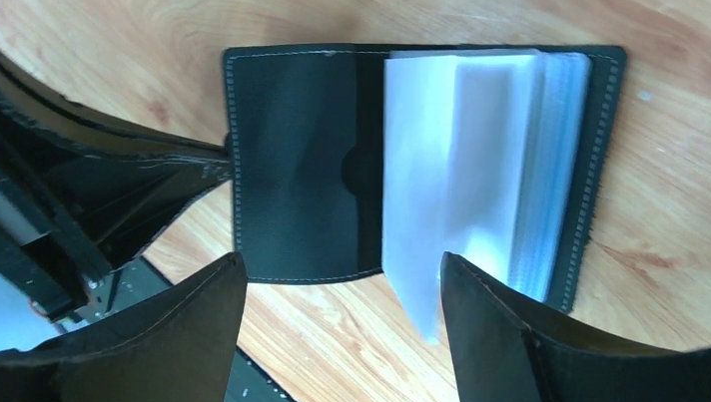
> Tell me how far into the scene the point at column 159, row 279 sits, measured from the camera.
~12.3 in.
> Tell me how far into the scene the point at column 577, row 261 sits, measured from the camera.
~6.6 in.
> Tell me how far into the scene the point at column 259, row 144 sits, measured from the camera.
~7.3 in.
> Tell me how far into the scene the point at column 445, row 294 sits, measured from the camera.
~5.4 in.
> Tell me how far into the scene the point at column 118, row 203 sits, measured from the camera.
~7.2 in.
> Tell me how far into the scene the point at column 155, row 116 sits, measured from the camera.
~10.5 in.
> The point at column 259, row 144 from the point at column 445, row 294, distance?
~4.0 in.
> How much distance separates the camera from the point at column 617, row 79?
~5.8 in.
